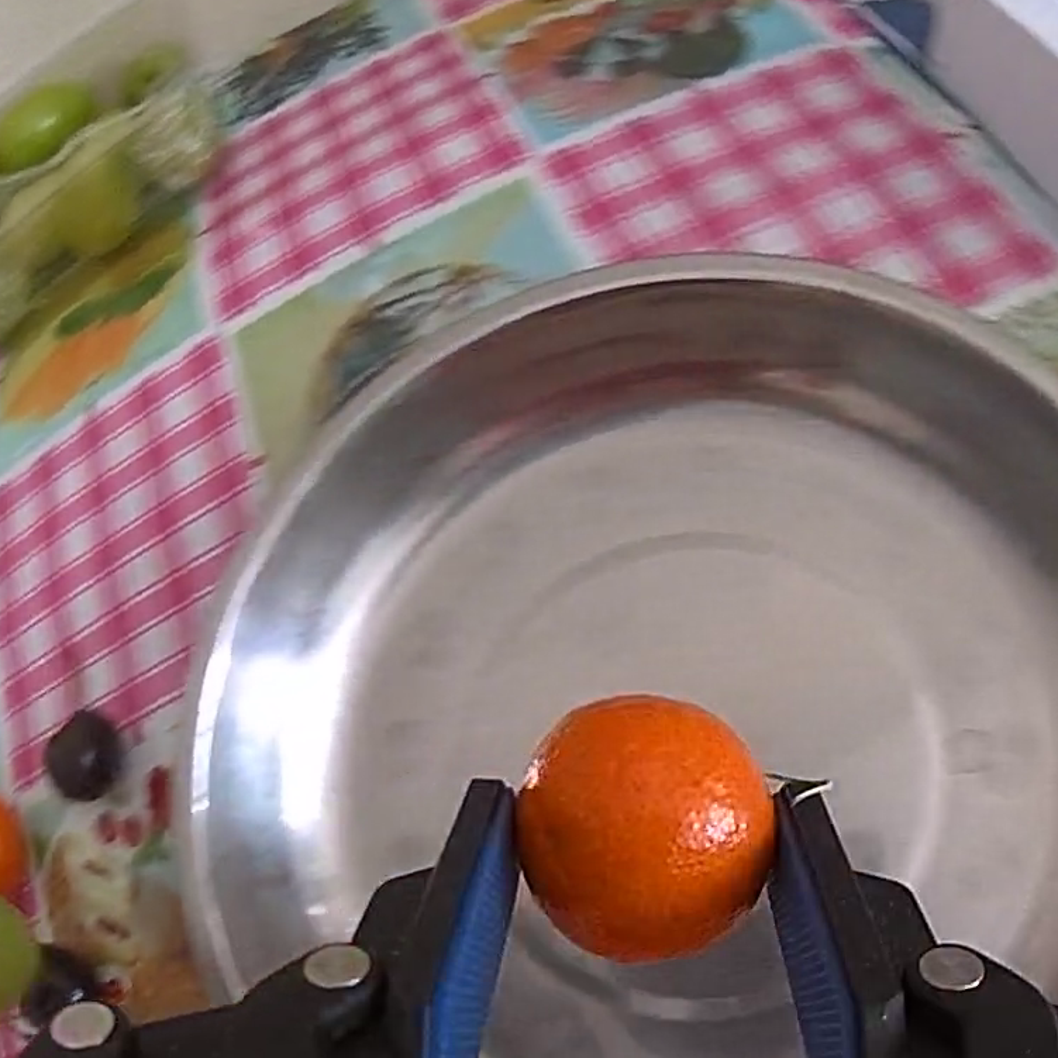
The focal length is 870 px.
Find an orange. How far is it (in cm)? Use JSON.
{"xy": [643, 807], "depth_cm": 10.2}
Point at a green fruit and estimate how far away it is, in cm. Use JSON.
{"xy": [48, 114], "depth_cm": 27.3}
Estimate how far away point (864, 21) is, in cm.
27.2
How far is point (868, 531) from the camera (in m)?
0.205
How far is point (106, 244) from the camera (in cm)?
29.8
